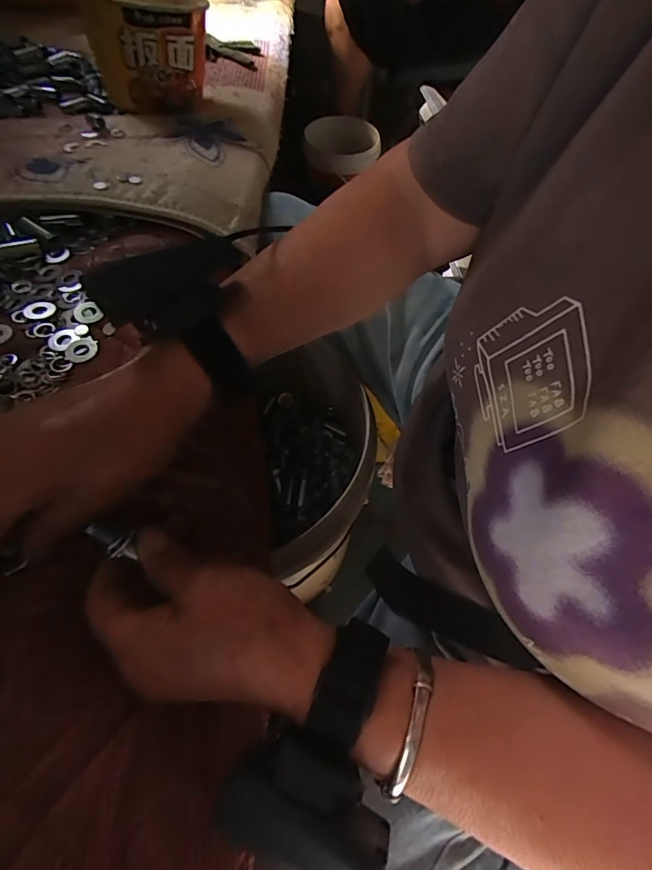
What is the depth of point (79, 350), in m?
0.323
